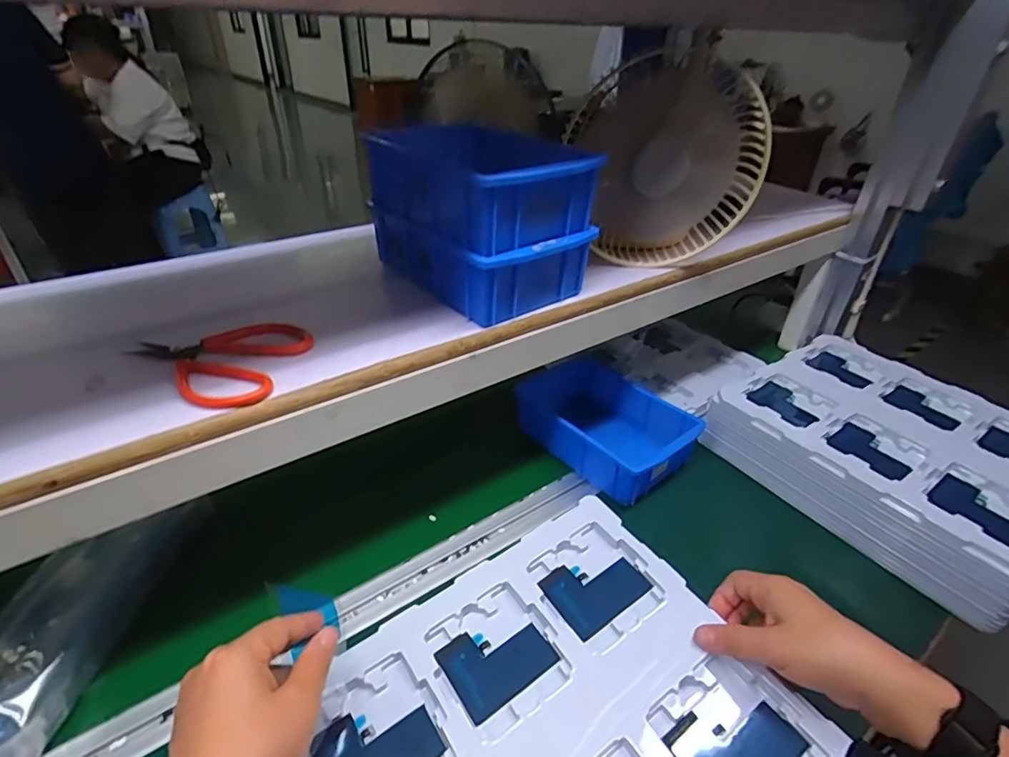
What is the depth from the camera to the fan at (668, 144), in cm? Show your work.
Opposite edges: (668, 48), (668, 265)
True size parallel to the image plane ~ 23.0 cm
Apparent size = 265 - 48 = 217 px
Focal length ~ 520 px
Depth = focal length * true size / apparent size = 520 * 23.0 / 217 = 55.1 cm
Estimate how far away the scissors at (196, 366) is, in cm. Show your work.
Opposite edges: (130, 355), (301, 328)
True size parallel to the image plane ~ 12.5 cm
Apparent size = sqrt((301 - 130)**2 + (355 - 328)**2) = 173 px
Depth = focal length * true size / apparent size = 520 * 12.5 / 173 = 37.6 cm
